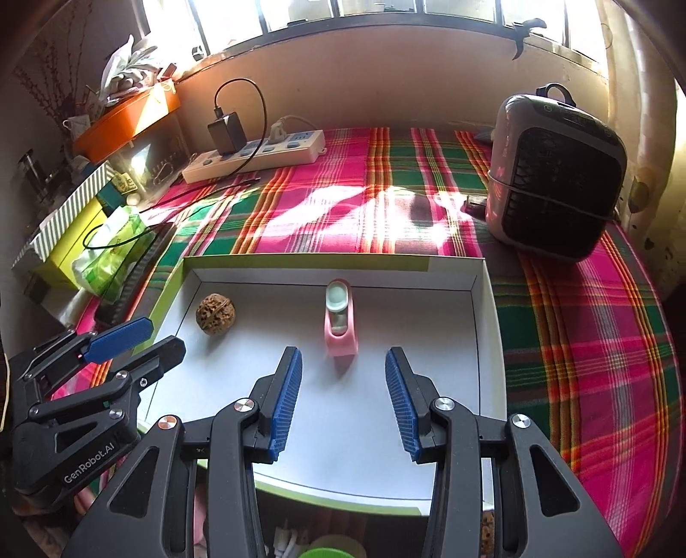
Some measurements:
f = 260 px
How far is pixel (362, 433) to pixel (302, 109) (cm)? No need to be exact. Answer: They're about 52 centimetres apart.
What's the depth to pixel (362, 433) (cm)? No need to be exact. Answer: Approximately 14 centimetres.
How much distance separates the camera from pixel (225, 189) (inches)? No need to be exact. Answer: That's 13 inches.
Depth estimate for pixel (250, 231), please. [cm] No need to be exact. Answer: Depth: 26 centimetres.
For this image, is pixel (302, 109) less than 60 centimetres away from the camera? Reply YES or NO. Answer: YES
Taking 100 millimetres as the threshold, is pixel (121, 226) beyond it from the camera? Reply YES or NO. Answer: YES
